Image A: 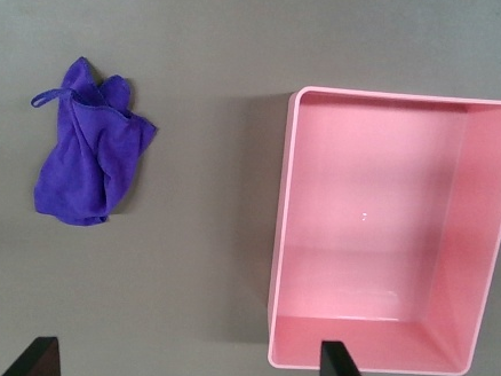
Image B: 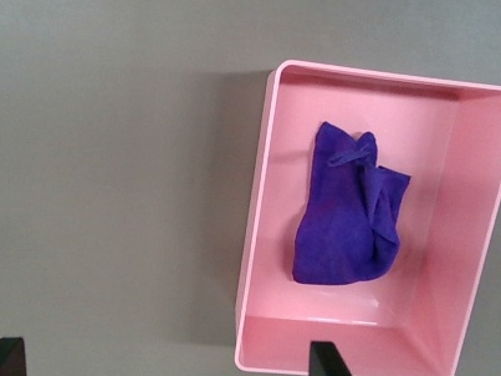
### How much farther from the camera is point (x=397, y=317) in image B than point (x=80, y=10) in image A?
138 mm

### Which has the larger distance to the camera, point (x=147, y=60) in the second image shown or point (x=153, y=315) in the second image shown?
point (x=153, y=315) in the second image shown

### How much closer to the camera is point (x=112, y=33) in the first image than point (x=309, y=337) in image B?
85 mm

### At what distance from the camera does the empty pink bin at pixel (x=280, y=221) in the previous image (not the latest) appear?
523 mm

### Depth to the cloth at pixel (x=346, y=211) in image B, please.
551 mm

